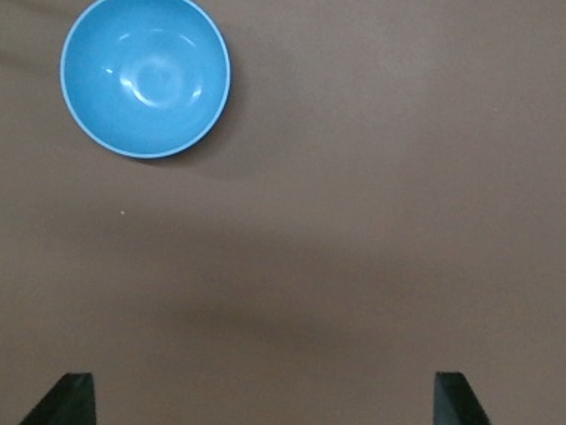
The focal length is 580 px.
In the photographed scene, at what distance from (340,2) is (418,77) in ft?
0.314

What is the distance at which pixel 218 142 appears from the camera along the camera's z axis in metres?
0.508

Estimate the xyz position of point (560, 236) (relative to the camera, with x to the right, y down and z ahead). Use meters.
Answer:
(0.252, 0.021, 0.514)

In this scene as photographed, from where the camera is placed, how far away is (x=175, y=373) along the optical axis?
539mm

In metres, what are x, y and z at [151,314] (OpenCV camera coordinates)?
(-0.118, 0.092, 0.532)

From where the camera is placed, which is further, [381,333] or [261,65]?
[381,333]

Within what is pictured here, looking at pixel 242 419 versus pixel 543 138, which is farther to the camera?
pixel 242 419

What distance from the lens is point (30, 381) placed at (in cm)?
54.3

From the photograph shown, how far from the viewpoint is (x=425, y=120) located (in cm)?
50.1

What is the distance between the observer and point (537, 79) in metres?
0.494

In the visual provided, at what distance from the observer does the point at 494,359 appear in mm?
532

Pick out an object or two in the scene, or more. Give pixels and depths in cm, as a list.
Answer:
- blue bowl [145,74]: 49.3 cm

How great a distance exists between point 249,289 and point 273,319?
0.114 ft

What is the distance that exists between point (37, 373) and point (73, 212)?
6.04 inches

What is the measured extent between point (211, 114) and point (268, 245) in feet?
0.421

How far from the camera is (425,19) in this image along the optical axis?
0.488 m

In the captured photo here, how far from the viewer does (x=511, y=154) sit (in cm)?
50.4
